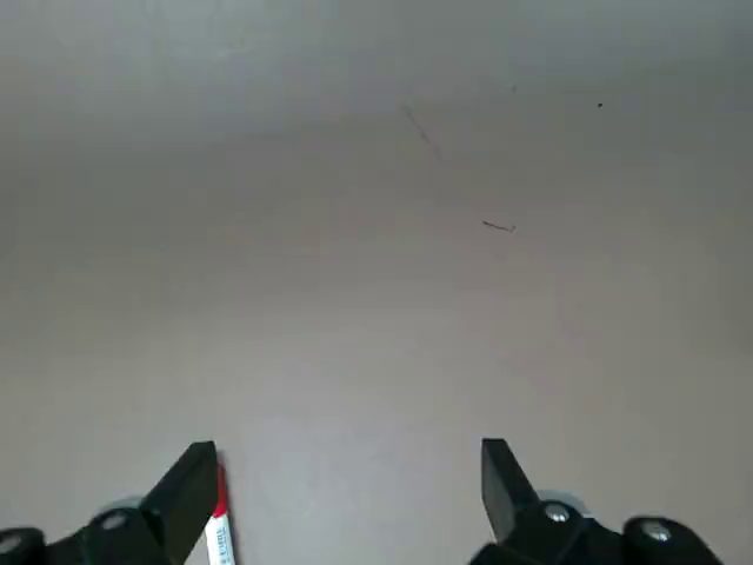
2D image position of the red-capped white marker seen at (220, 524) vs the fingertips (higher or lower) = Lower.
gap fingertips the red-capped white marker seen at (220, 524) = 191 mm.
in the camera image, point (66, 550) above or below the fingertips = Below.
